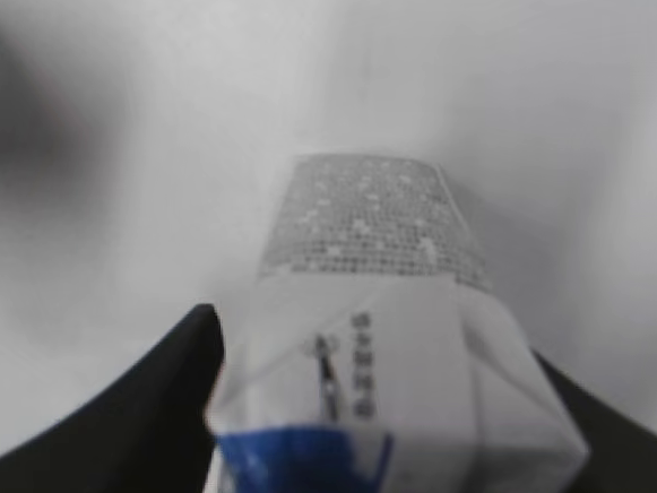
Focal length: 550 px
Find the difference in distance from the camera, the point at (173, 117) versus the carton at (363, 219). About 59 mm.
Can you tell how far the point at (243, 136) is from the camera? About 145 mm from the camera.
The point at (543, 414) is it farther from camera than the point at (542, 89)? no
